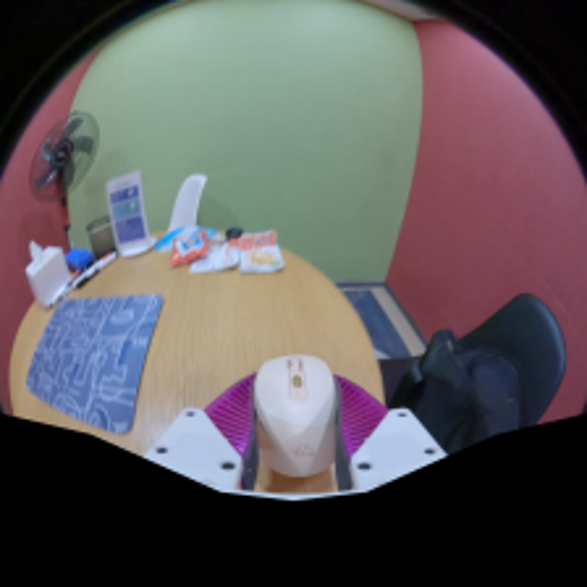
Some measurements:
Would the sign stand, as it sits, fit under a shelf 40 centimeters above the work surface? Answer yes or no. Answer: Yes
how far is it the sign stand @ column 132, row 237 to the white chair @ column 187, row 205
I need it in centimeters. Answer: Around 46.7 centimeters
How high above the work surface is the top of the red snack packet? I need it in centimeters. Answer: Around 3.3 centimeters
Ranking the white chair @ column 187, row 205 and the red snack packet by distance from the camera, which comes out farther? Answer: The white chair
